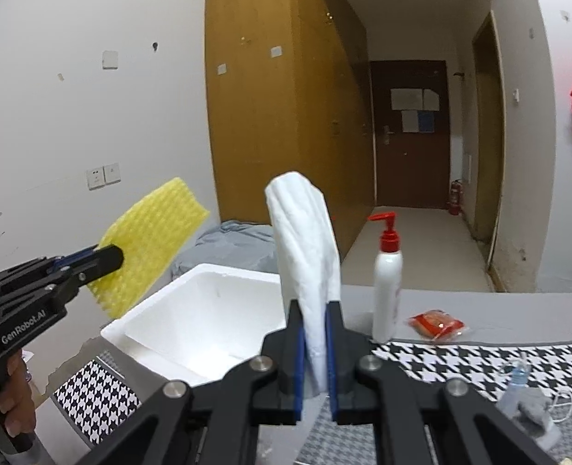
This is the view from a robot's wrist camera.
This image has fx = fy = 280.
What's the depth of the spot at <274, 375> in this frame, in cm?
7.3 centimetres.
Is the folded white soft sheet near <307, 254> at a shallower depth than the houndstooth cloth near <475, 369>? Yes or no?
Yes.
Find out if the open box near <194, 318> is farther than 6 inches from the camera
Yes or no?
Yes.
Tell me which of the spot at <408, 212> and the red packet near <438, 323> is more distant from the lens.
The spot at <408, 212>.
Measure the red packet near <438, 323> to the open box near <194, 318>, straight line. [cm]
35.9 centimetres.
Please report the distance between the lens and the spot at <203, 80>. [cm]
150.5 centimetres.
